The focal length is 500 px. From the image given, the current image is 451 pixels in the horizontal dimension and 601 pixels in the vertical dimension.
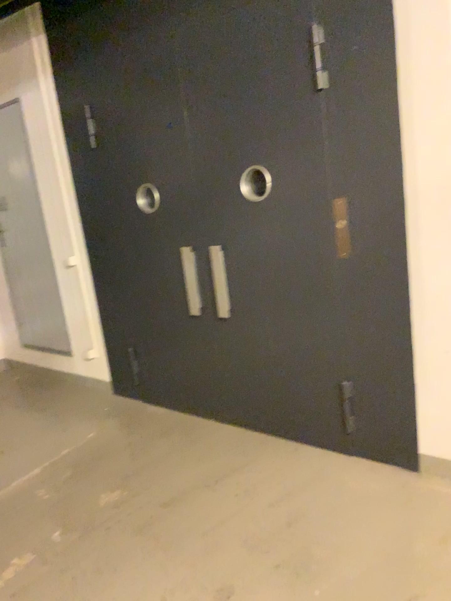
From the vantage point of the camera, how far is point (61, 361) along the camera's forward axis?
472 centimetres

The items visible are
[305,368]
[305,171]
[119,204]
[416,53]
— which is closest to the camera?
[416,53]

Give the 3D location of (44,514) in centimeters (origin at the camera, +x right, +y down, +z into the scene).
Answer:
(-93, 114, 261)

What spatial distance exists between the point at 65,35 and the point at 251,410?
2.92 meters

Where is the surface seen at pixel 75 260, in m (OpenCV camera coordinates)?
(-1.23, -0.27, 4.14)

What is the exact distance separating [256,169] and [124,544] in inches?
79.0

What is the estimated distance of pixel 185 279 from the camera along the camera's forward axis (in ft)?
11.0

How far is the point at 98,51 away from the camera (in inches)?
133

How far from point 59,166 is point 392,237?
2.73 meters

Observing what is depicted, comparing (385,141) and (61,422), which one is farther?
(61,422)

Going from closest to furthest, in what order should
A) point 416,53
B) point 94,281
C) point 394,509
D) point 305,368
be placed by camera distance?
point 416,53 → point 394,509 → point 305,368 → point 94,281

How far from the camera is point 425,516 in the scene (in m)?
2.22

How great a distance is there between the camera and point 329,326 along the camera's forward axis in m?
2.74

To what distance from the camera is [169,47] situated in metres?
2.97

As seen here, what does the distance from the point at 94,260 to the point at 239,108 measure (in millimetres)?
1830

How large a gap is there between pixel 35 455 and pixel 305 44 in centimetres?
289

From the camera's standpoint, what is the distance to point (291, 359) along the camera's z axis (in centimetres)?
296

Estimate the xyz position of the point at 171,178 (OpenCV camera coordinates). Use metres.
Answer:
(-0.34, -0.74, 3.22)

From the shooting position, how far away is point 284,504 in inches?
96.0

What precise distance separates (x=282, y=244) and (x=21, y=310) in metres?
3.13

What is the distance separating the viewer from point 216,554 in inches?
85.2

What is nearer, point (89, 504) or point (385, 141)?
point (385, 141)

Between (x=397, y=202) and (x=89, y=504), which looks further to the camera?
(x=89, y=504)
